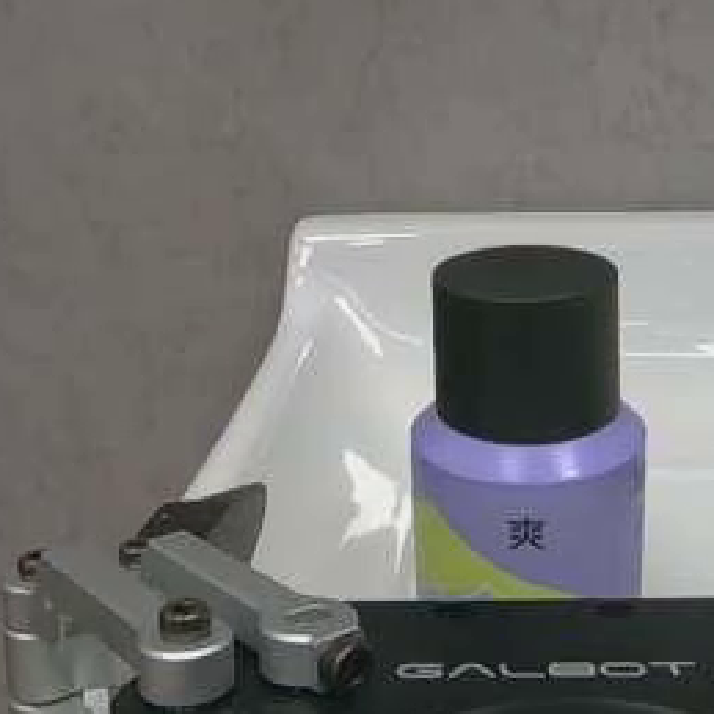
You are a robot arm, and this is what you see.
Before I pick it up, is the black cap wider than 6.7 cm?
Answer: nope
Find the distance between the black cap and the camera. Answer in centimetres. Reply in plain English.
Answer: 18.8 cm or so.
